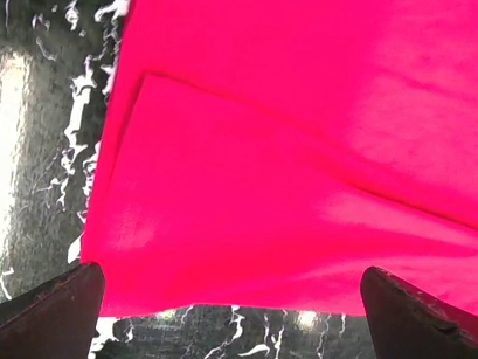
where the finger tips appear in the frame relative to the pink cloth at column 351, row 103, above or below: below
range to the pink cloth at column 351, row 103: 299 mm
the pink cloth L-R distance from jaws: 75 mm to the right
